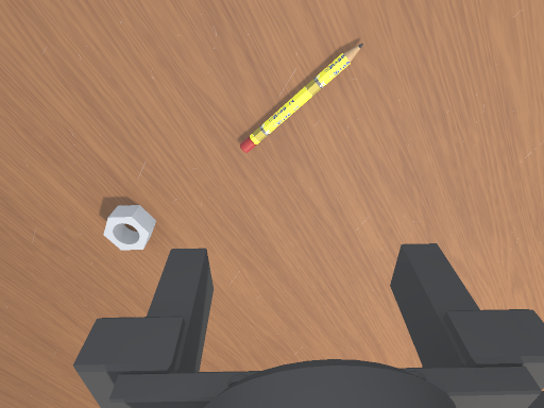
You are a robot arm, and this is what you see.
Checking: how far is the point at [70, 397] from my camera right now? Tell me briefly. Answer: It's about 51 cm away.
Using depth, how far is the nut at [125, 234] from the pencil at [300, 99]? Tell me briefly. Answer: The distance is about 21 cm.
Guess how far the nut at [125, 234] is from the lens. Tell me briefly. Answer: 32 cm.
